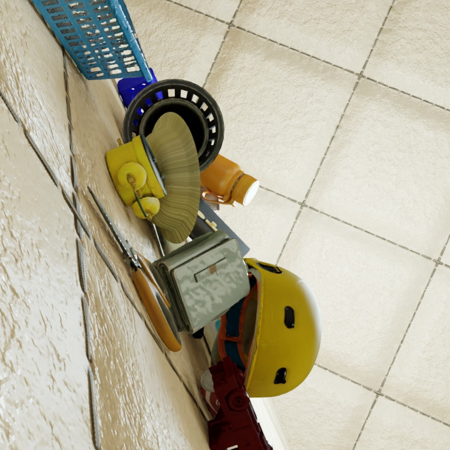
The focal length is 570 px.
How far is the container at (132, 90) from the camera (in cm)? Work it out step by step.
Edge pixels: (126, 78), (141, 116)
Physical size parallel to the image plane ≈ 8.6 cm
Size in the image = √((141 - 126)² + (116 - 78)²) = 41 px
Depth = focal length · physical size / size in the image = 570 · 8.6 / 41 = 119.6 cm
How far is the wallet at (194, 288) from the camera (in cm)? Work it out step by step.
Edge pixels: (168, 297), (245, 264)
Physical size parallel to the image plane ≈ 10.7 cm
Size in the image = √((245 - 168)² + (297 - 264)²) = 84 px
Depth = focal length · physical size / size in the image = 570 · 10.7 / 84 = 72.6 cm
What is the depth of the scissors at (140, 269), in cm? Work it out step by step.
Edge pixels: (93, 191), (168, 348)
Physical size parallel to the image plane ≈ 17.4 cm
Size in the image = √((168 - 93)² + (348 - 191)²) = 174 px
Depth = focal length · physical size / size in the image = 570 · 17.4 / 174 = 57.0 cm
